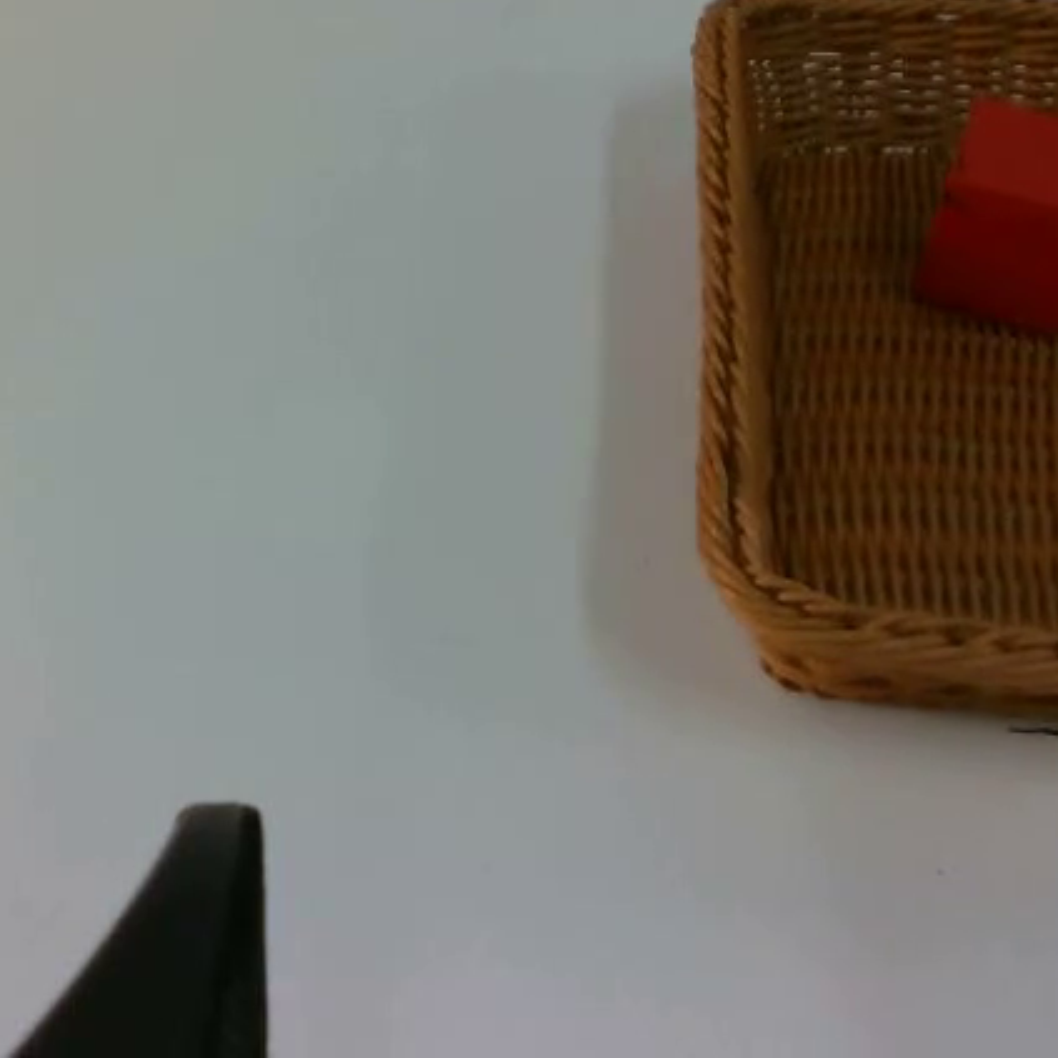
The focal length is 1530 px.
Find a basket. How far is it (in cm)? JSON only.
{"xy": [721, 358], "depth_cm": 44.9}
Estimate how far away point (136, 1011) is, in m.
0.120
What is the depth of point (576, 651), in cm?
46.1
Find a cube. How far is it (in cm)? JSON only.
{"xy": [1009, 221], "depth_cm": 48.4}
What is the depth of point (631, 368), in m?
0.534
